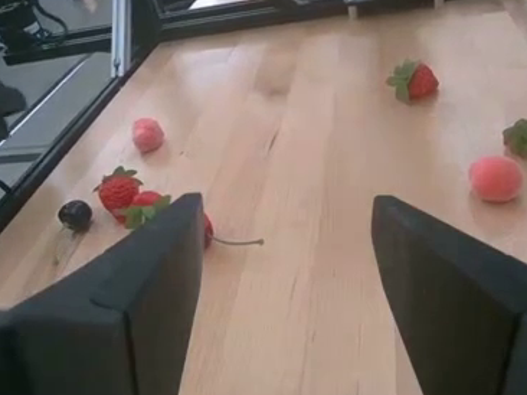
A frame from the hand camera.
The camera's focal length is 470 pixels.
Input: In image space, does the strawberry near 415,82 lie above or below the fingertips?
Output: In the picture, the strawberry near 415,82 is above the fingertips.
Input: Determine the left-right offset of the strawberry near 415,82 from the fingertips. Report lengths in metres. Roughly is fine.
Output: The off-center distance of the strawberry near 415,82 from the gripper centerline is 0.14m to the right.
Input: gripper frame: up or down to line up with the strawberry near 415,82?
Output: To aim directly at the strawberry near 415,82, the end effector must shift, in its own frame, down.
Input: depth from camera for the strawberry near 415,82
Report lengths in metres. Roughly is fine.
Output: The picture puts the strawberry near 415,82 at a depth of 0.42m.
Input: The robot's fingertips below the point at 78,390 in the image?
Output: No.
